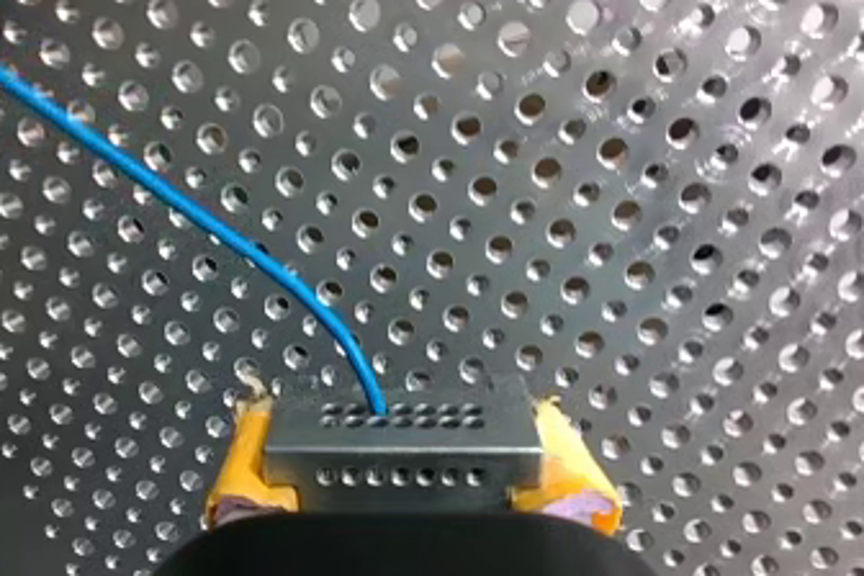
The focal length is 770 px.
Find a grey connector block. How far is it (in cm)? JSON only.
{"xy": [435, 456], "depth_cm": 11.2}
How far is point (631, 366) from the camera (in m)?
0.261
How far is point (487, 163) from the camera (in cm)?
24.2
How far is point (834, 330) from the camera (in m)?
0.245
